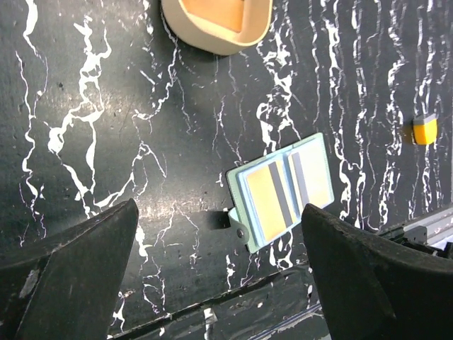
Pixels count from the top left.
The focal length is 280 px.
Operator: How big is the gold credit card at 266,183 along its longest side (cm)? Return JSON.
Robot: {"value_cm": 8.6}
